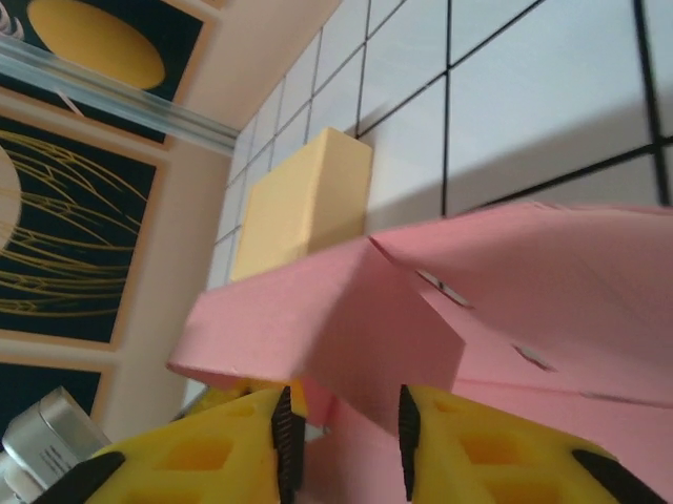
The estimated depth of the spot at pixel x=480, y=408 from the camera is 0.076 m.
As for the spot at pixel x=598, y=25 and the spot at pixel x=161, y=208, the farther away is the spot at pixel x=161, y=208.
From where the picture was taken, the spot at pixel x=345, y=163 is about 0.288 m away.
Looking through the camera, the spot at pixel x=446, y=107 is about 0.245 m away.
